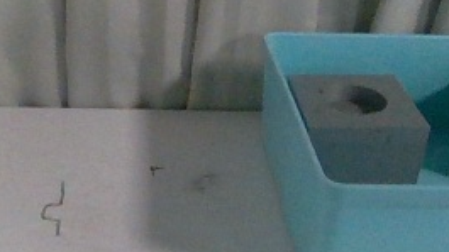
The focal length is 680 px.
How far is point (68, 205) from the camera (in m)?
0.545
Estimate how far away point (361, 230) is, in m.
0.415
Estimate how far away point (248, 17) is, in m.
0.612
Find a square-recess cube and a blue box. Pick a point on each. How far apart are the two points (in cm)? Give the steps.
Square-recess cube: pixel (366, 129), depth ≈ 49.0 cm
Blue box: pixel (363, 242), depth ≈ 42.1 cm
Gap in the image plane ≈ 7.6 cm
Depth gap = 49.0 - 42.1 = 6.9 cm
Straight-line distance = √(gap in the image plane² + depth gap²) = √(7.6² + 6.9²) = 10.3 cm
